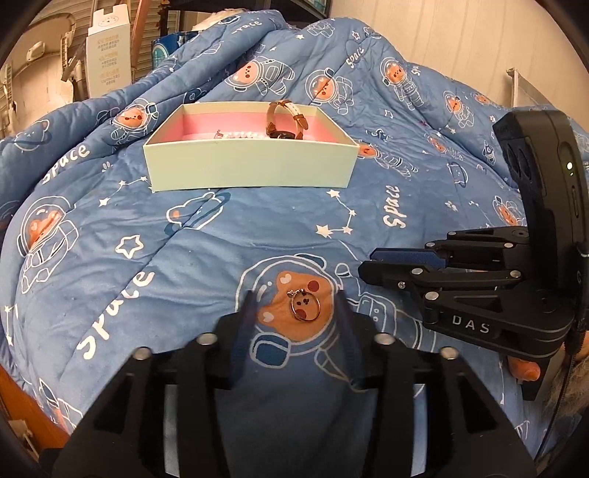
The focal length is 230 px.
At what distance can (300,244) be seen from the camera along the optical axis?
0.163m

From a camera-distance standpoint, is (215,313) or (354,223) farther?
(354,223)

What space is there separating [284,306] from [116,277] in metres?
0.113

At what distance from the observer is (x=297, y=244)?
16.3 centimetres

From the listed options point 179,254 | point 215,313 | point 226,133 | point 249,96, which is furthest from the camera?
point 249,96

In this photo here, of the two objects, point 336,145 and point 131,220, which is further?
point 336,145

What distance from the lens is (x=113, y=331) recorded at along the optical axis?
8.8cm

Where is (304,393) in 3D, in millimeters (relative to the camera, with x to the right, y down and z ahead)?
(5, 75, 89)

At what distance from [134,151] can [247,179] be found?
175 mm

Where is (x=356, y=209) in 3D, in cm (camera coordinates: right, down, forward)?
(5.9, -2.7, 20.5)

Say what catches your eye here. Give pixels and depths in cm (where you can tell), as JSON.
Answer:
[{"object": "thin ring", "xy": [304, 304]}, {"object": "quilt", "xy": [184, 239], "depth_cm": 15.0}]

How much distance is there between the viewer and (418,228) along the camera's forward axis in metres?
0.199

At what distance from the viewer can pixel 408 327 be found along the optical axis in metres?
0.122

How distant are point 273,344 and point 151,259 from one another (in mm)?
99

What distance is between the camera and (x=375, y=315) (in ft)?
0.419

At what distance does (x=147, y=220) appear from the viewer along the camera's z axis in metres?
0.154

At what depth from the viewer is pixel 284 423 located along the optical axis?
0.077 metres

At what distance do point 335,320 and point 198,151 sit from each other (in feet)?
0.544
